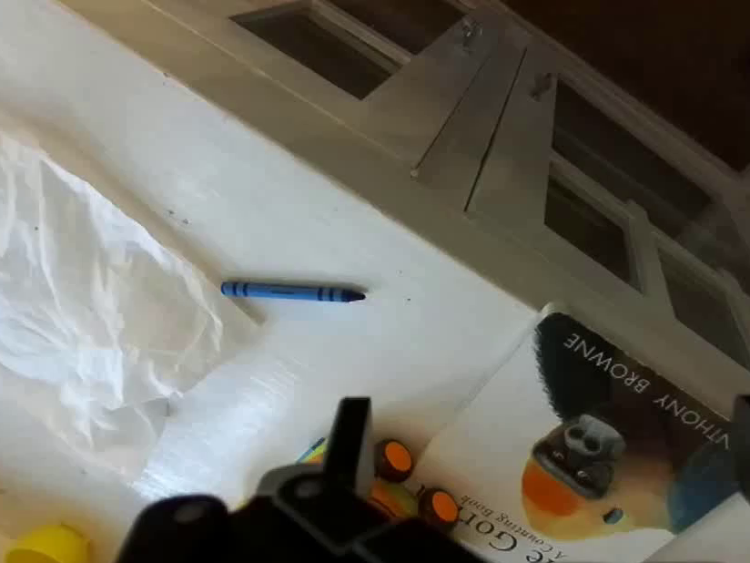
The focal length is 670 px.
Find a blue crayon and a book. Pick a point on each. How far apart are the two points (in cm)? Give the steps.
Blue crayon: at (240, 290), depth ≈ 38.9 cm
Book: at (581, 458), depth ≈ 40.0 cm
Difference across the image ≈ 22.4 cm
Depth difference = 40.0 - 38.9 = 1.1 cm
Straight-line distance = √(difference across the image² + depth difference²) = √(22.4² + 1.1²) = 22.4 cm
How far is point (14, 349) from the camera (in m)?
0.448
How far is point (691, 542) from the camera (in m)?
0.433
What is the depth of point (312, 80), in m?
0.438
